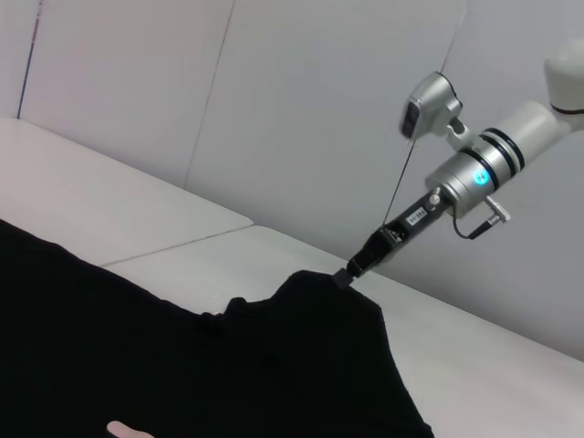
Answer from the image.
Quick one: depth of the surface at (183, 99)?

0.96 m

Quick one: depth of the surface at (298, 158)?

0.91 m

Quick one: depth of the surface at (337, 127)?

0.88 m

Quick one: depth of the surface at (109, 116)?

1.01 m

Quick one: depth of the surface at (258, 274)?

0.70 m

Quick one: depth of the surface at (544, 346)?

0.78 m

